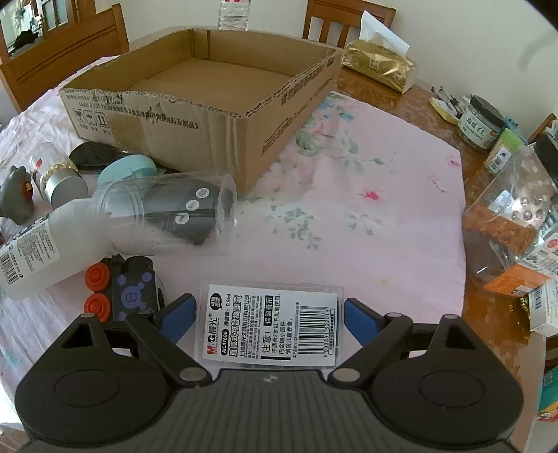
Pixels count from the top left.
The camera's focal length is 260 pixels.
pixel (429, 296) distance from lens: 17.3 cm
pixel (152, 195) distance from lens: 13.4 cm
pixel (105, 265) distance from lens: 13.6 cm
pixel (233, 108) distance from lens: 26.3 cm
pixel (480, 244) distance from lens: 18.2 cm
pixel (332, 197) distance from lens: 21.6 cm
